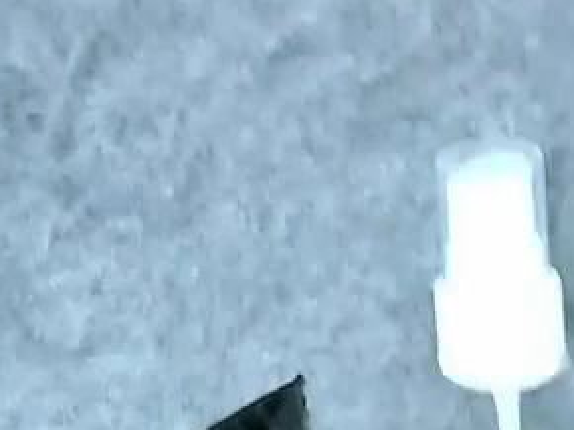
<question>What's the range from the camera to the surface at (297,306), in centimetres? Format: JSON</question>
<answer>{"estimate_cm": 16.4}</answer>
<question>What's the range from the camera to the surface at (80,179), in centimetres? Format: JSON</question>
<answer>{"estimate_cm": 15.4}</answer>
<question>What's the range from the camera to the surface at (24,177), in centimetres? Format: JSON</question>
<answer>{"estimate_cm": 15.5}</answer>
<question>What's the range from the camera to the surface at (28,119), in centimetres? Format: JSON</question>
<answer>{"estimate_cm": 15.0}</answer>
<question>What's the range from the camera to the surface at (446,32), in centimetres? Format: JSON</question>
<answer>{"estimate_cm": 13.9}</answer>
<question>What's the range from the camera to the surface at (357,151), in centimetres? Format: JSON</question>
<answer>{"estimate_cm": 14.9}</answer>
